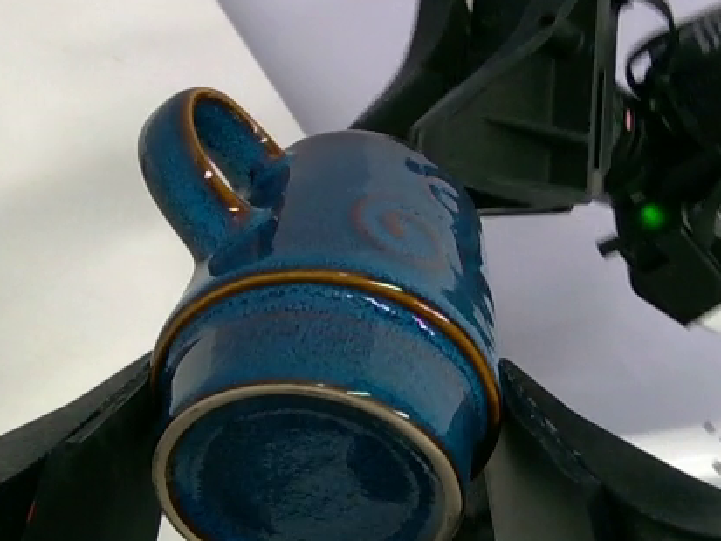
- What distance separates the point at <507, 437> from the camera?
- About 11.7 cm
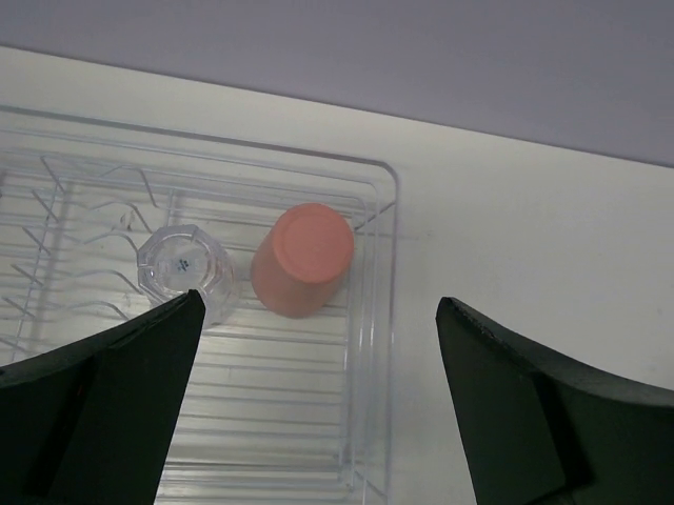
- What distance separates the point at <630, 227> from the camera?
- About 53.6 cm
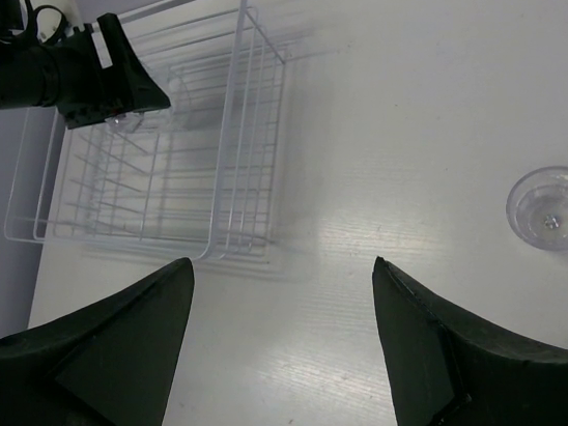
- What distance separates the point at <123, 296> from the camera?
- About 10.6 cm
